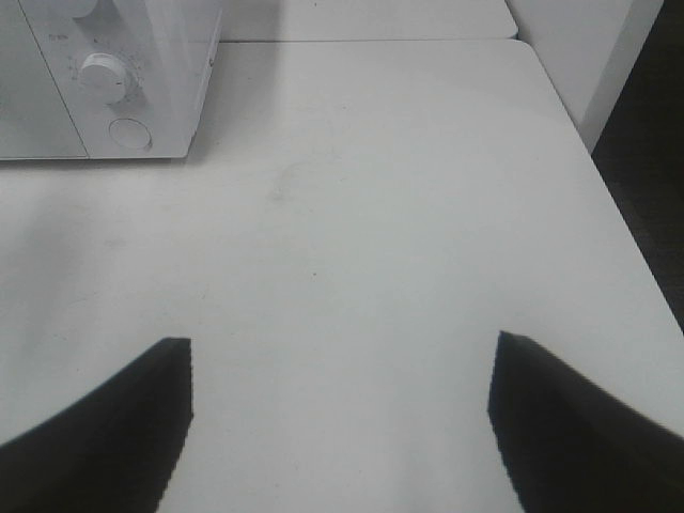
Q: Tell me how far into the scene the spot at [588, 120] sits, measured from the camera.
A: That's 601 millimeters.
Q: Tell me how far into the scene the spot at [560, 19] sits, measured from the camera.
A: That's 635 millimeters.
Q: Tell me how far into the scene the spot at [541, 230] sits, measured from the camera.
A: That's 487 millimeters.
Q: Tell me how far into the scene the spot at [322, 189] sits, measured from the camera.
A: That's 518 millimeters.
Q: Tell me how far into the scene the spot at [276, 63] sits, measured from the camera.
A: That's 664 millimeters.
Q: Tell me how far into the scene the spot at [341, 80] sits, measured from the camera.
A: That's 641 millimeters.
